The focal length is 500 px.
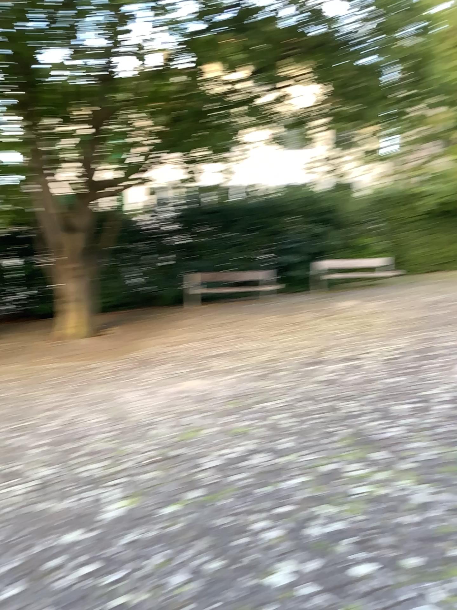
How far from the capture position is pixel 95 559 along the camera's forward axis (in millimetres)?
2213

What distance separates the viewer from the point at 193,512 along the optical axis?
2.57 metres

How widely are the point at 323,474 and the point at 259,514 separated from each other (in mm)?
537

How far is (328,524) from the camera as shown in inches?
91.7

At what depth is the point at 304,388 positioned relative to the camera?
15.0ft

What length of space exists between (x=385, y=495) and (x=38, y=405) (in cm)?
338

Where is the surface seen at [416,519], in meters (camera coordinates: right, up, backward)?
(0.86, -1.01, -2.31)

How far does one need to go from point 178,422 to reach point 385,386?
5.92 ft

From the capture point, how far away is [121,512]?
2.62m

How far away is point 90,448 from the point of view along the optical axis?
3.55 m

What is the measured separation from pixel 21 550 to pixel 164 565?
28.4 inches

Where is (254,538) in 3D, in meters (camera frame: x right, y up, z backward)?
(0.12, -1.08, -2.28)

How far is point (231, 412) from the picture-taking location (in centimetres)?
409

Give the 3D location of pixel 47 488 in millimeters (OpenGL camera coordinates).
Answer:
(-1056, -1115, -2963)

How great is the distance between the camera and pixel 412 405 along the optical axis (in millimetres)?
3834

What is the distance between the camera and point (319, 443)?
10.8ft
